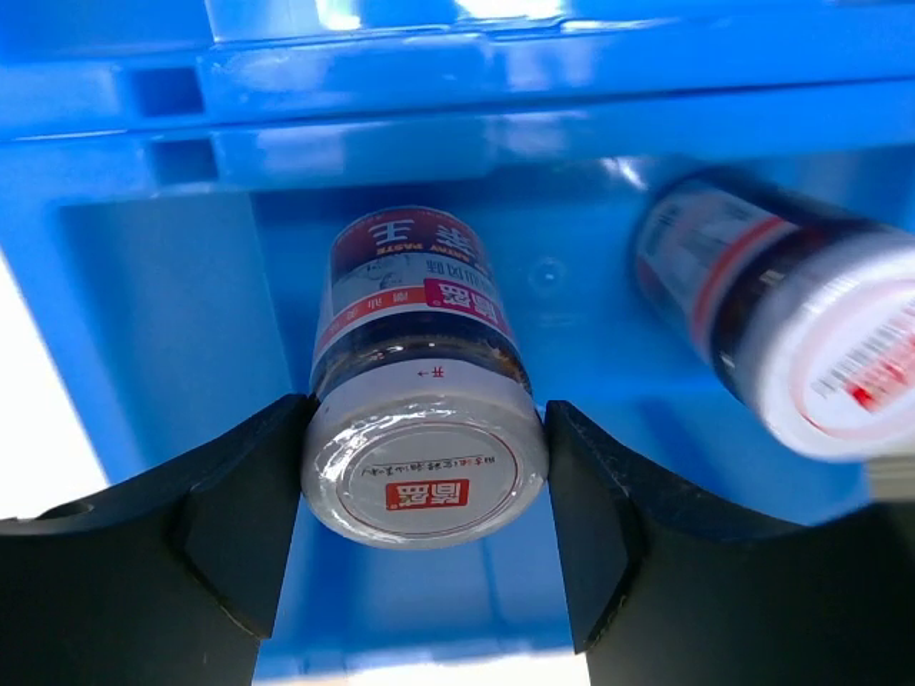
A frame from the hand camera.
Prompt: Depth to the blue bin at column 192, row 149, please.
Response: 3.6 in

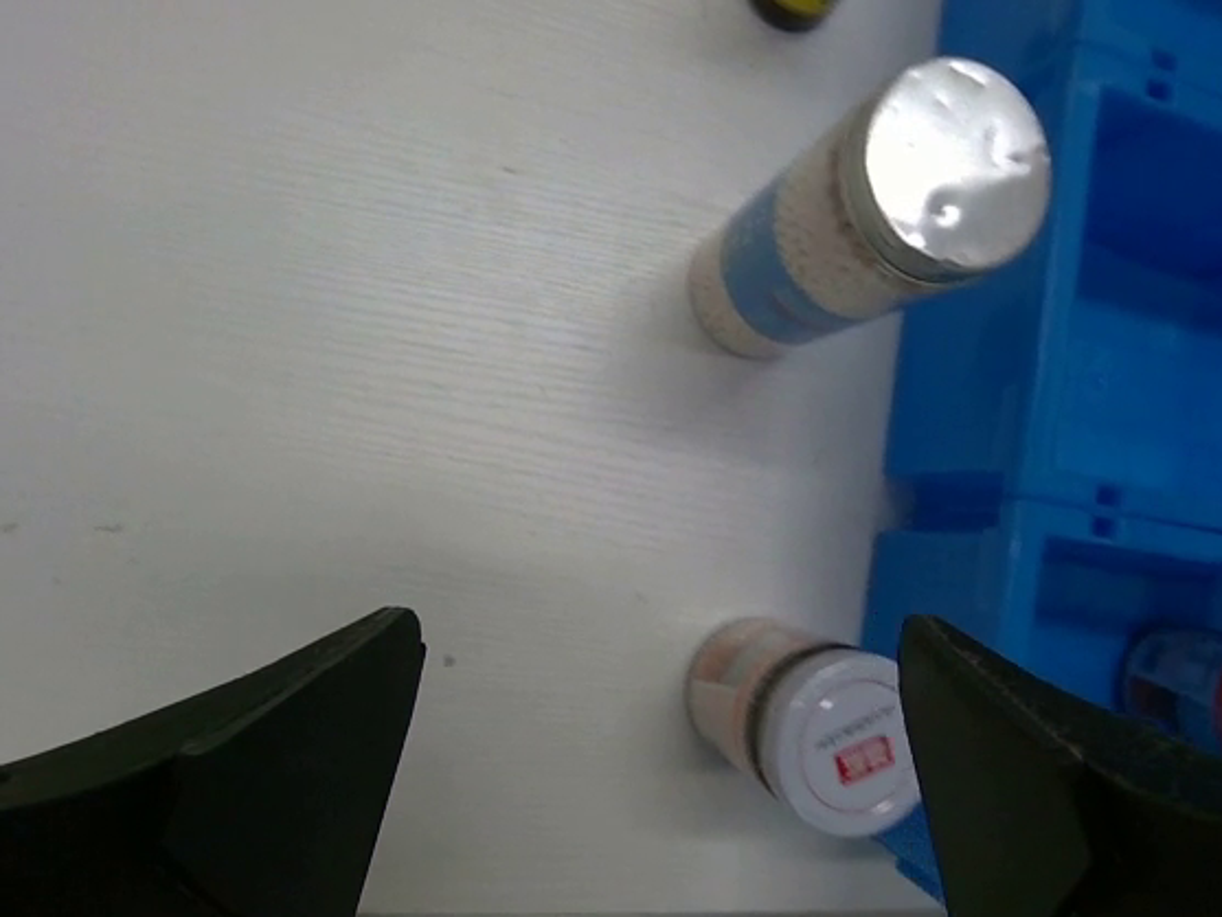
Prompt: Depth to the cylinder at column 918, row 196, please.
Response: 8.8 in

